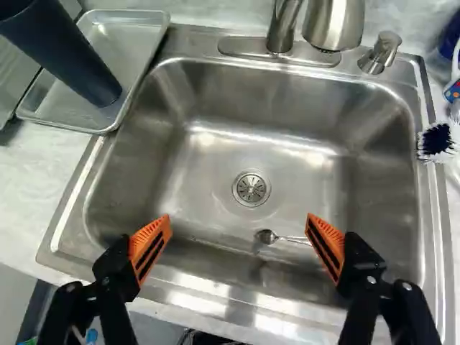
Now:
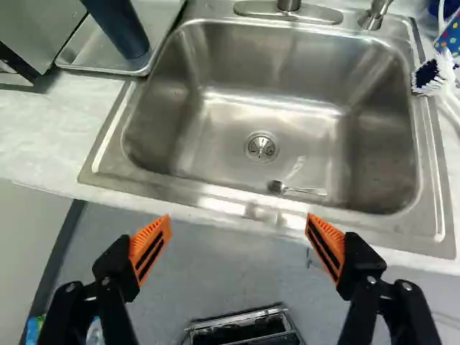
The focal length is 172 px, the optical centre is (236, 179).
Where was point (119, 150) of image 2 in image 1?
[81, 223]
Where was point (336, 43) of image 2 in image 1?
[332, 86]
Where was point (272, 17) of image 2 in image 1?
[260, 58]
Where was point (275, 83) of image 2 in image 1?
[267, 120]
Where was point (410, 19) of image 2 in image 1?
[417, 58]
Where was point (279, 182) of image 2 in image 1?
[270, 232]
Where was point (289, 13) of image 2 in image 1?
[279, 54]
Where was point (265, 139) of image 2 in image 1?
[256, 178]
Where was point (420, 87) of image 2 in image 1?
[428, 154]
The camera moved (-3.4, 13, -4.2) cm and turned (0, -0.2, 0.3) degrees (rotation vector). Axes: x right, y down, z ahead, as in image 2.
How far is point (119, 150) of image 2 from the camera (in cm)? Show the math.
Same point in image 1: (81, 223)
Lens distortion: small
Corrected for the turn = (81, 223) rotated by (0, 0.2, -0.3) degrees = (82, 224)
Disparity in y = 224 - 150 = 74 px
Pixels from centre = 224 - 179 = 45 px
Depth = (focal length · move down - pixels from centre · move ahead) / disparity = (172 · 13 - 45 · (-4.2)) / 74 = (2236 - (-189)) / 74 = 2425 / 74 = 32.8 cm
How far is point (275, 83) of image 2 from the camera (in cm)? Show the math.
Same point in image 1: (267, 120)
Lens distortion: small
Corrected for the turn = (267, 120) rotated by (0, 0.2, -0.3) degrees = (267, 120)
Disparity in y = 120 - 83 = 37 px
Pixels from centre = 120 - 179 = -59 px
Depth = (focal length · move down - pixels from centre · move ahead) / disparity = (172 · 13 - (-59) · (-4.2)) / 37 = (2236 - 247.8) / 37 = 1988.2 / 37 = 53.7 cm
